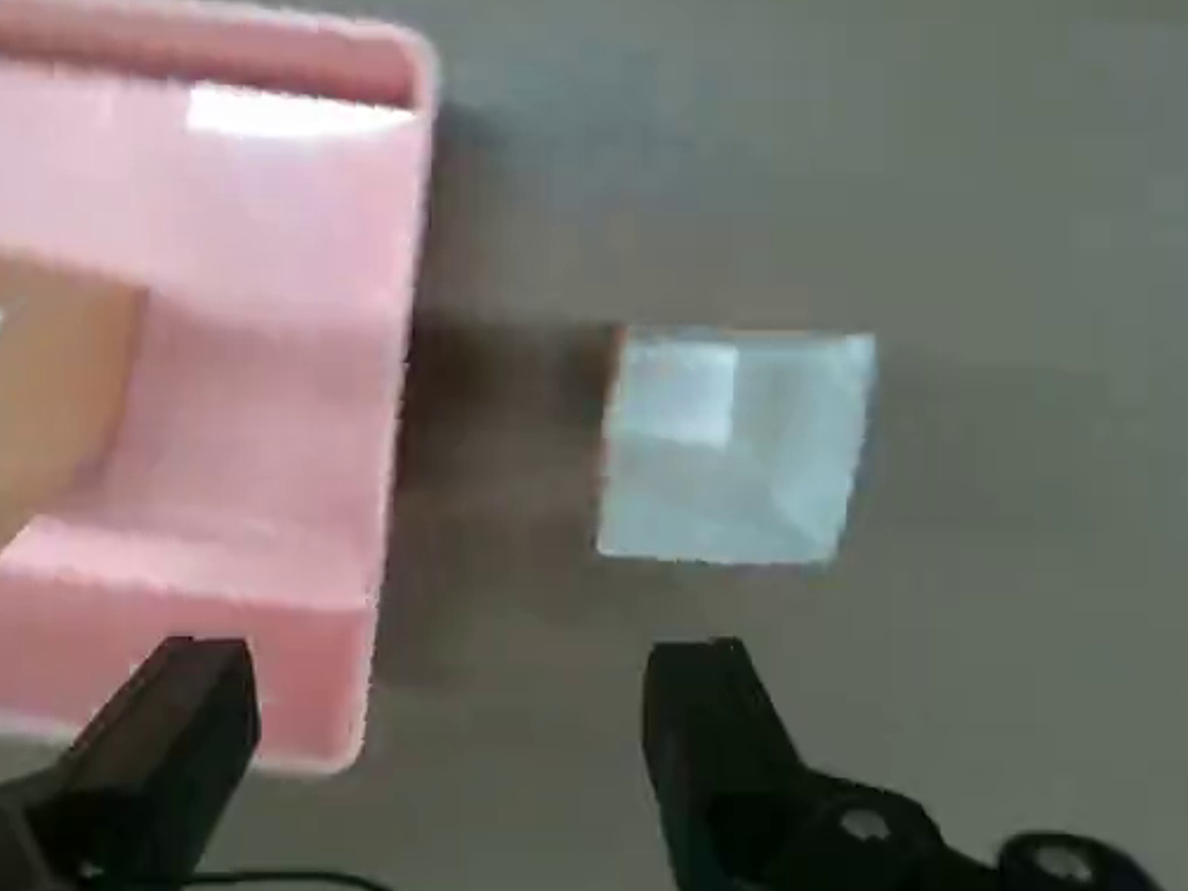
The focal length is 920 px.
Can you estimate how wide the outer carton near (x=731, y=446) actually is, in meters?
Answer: 0.078 m
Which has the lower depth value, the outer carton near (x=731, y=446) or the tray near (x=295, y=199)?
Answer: The outer carton is closer to the camera.
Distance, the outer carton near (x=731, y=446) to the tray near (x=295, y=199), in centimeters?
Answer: Just about 20.3 cm.
